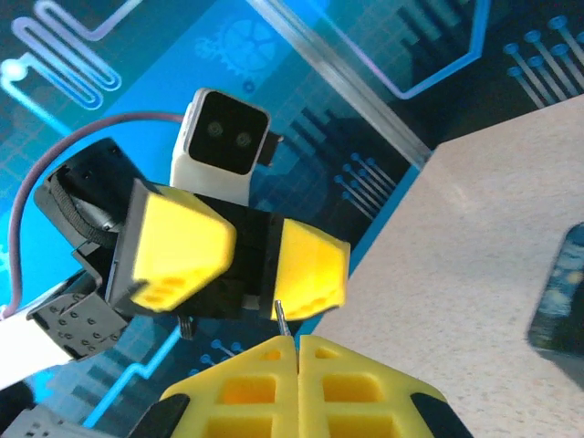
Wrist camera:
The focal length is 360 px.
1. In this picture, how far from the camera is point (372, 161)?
That's 89 cm.
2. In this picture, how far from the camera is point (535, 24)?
That's 52 cm.
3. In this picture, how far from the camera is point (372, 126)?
That's 90 cm.
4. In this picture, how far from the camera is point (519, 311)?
That's 39 cm.
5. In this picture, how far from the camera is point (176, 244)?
That's 13 cm.
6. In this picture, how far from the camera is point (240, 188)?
That's 22 cm.
